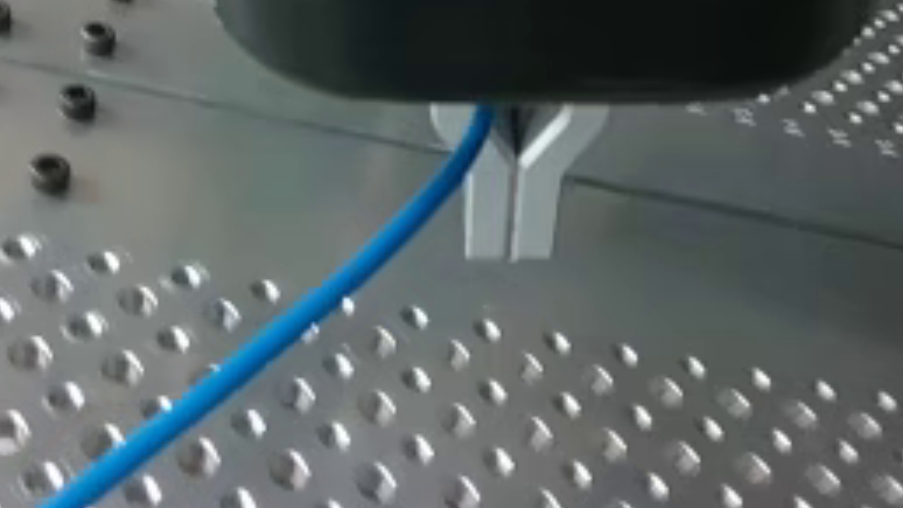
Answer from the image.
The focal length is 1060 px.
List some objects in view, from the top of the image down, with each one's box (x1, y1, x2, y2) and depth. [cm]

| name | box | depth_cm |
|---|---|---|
| black screw | [80, 21, 116, 56] | 32.2 |
| black screw | [60, 84, 98, 123] | 29.6 |
| black screw | [32, 154, 74, 196] | 27.5 |

